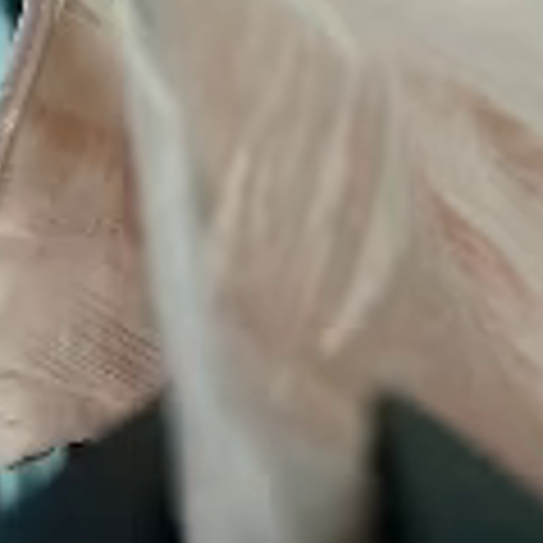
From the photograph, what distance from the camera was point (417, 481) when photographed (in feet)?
0.438

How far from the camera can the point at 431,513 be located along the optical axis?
0.417ft

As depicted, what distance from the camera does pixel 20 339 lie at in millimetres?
325

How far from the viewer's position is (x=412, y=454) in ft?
0.455

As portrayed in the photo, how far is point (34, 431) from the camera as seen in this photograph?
1.095 ft

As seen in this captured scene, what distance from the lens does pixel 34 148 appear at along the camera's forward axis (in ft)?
1.031

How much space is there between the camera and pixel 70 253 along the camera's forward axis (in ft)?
1.069

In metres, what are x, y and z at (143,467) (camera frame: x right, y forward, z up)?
(-0.016, 0.127, -0.024)

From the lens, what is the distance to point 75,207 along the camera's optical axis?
324 millimetres

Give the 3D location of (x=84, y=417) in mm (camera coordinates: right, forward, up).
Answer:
(-60, 336, -47)

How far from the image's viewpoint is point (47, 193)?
321 millimetres

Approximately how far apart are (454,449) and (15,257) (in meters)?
0.213

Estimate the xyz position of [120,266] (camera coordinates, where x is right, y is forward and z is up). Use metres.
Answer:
(-0.047, 0.328, 0.001)
